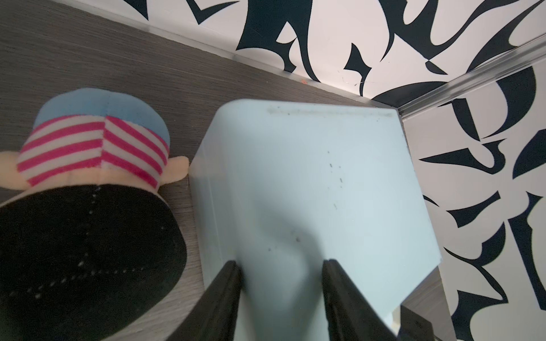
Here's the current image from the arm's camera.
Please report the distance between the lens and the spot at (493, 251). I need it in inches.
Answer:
17.5 in
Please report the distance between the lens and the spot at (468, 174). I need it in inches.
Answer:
19.1 in
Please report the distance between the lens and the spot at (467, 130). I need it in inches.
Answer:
19.2 in
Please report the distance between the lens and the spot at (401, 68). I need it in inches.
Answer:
17.2 in
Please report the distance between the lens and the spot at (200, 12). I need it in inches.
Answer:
10.5 in
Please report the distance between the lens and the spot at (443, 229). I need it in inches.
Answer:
20.8 in
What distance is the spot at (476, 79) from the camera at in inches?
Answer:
18.3 in
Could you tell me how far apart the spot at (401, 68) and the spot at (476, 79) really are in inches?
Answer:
8.1 in
